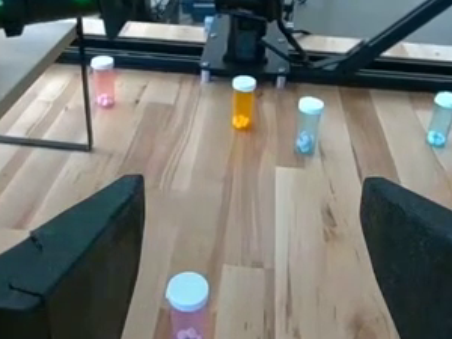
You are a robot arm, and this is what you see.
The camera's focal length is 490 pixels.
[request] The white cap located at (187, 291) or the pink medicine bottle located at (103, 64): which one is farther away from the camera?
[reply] The pink medicine bottle lies farther out.
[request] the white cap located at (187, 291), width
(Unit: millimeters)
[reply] Best guess: 28mm.
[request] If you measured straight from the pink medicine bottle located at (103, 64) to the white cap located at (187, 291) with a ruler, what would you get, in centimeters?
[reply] About 36.4cm, straight-line.
